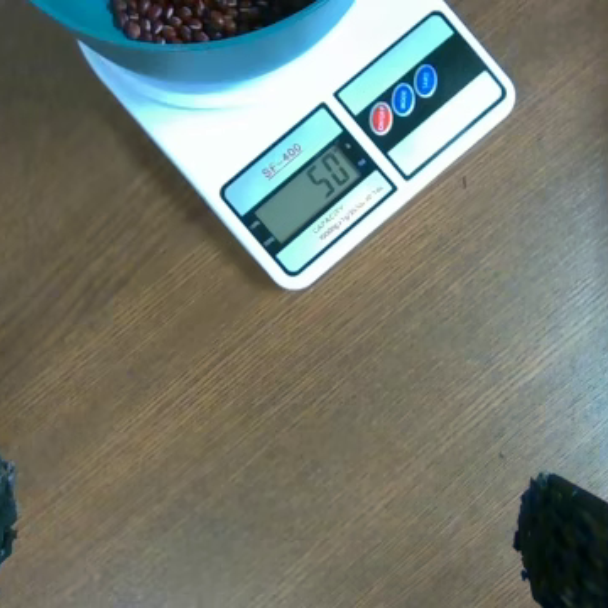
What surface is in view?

A brown wood-grain surface

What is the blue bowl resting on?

Scale

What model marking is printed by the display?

SF-400

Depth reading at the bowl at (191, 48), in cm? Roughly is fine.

19cm

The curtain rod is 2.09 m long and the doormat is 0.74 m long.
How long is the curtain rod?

2.09 m

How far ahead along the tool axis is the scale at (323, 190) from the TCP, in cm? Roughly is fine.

19cm

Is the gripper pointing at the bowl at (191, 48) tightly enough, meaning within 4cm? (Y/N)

N

